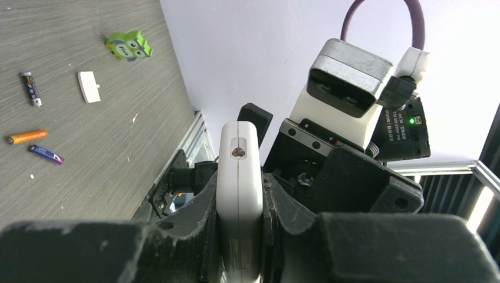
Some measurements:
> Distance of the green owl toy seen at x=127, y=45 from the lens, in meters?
0.458
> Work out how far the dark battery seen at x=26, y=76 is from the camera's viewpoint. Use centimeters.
31.4
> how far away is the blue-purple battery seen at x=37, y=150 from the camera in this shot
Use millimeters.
320
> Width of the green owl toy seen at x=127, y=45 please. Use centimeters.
5.2
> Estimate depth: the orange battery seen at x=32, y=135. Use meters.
0.313
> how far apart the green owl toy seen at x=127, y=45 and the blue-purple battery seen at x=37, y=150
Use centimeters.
23.6
